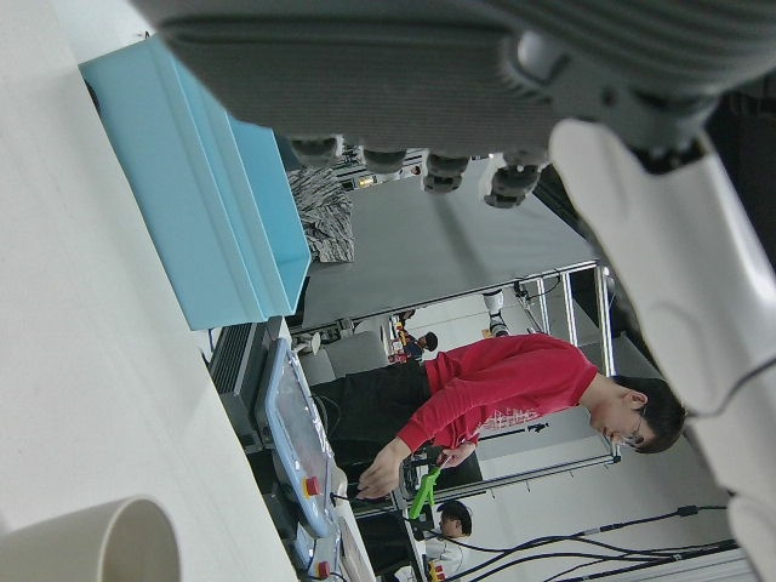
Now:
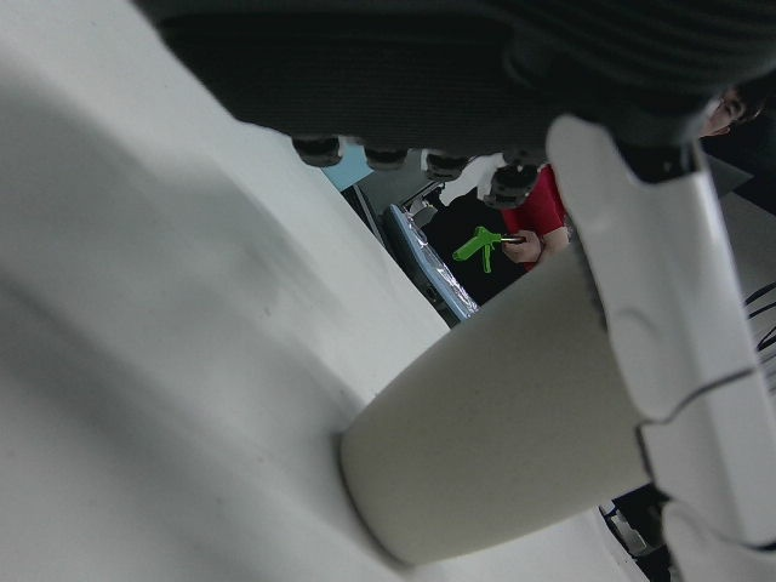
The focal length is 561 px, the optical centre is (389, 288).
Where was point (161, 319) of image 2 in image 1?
out of view
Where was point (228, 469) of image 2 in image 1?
out of view
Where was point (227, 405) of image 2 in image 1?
out of view
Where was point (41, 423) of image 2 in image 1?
out of view
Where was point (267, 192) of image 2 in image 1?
[62, 344]
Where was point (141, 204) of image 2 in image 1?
out of view
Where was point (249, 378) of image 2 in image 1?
out of view
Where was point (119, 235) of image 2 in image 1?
out of view
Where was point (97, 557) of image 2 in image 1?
out of view
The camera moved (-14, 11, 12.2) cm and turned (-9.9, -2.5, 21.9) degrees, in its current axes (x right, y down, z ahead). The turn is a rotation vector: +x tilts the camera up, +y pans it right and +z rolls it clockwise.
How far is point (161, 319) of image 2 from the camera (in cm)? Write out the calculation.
In image 1: out of view, so can't triangulate
Depth ≈ 15.1 cm
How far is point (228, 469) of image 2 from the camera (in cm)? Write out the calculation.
In image 1: out of view, so can't triangulate
Depth ≈ 13.8 cm
